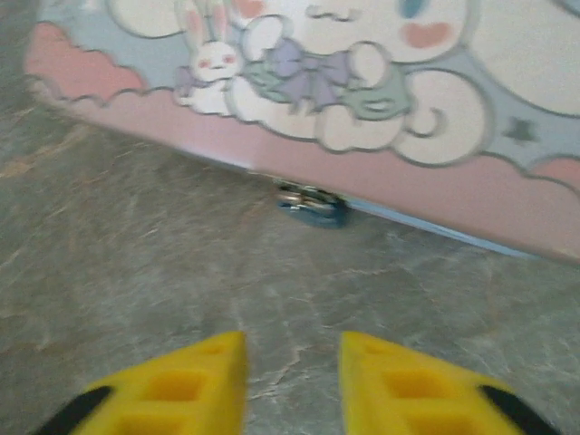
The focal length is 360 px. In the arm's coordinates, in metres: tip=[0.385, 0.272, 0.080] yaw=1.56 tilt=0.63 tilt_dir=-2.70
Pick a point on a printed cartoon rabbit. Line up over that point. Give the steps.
Printed cartoon rabbit: pixel (202, 81)
Going straight down, the gripper lands at: (337, 311)
Gap right in the picture ≈ -0.019 m
Gap up in the picture ≈ 0.069 m
Picture right, in the arm's axes = (cos(yaw), sin(yaw)) = (cos(1.56), sin(1.56)) = (0.011, 1.000)
Picture up, in the arm's axes = (-sin(yaw), cos(yaw)) = (-1.000, 0.011)
Move = gap right × picture right + gap up × picture up = -0.019 × (0.011, 1.000) + 0.069 × (-1.000, 0.011) = (-0.069, -0.018) m
New position = tip + move = (0.385, 0.272) + (-0.069, -0.018) = (0.316, 0.254) m
Length of the move = √((-0.069)² + (-0.018)²) = 0.071 m
Lined up before the move (within 0.02 m)? 0.071 ≥ 0.02, so no
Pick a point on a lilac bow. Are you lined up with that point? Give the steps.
Lilac bow: pixel (309, 76)
Going straight down, the gripper lands at: (337, 311)
Gap right in the picture ≈ 0.009 m (measured in the arm's xy plane; from this camera angle, the point appears left of the landing spot)
Gap up in the picture ≈ 0.066 m
Picture right, in the arm's axes = (cos(yaw), sin(yaw)) = (cos(1.56), sin(1.56)) = (0.011, 1.000)
Picture up, in the arm's axes = (-sin(yaw), cos(yaw)) = (-1.000, 0.011)
Move = gap right × picture right + gap up × picture up = 0.009 × (0.011, 1.000) + 0.066 × (-1.000, 0.011) = (-0.066, 0.010) m
New position = tip + move = (0.385, 0.272) + (-0.066, 0.010) = (0.319, 0.282) m
Length of the move = √((-0.066)² + 0.010²) = 0.067 m
Lined up (within 0.02 m)? 0.067 ≥ 0.02, so no
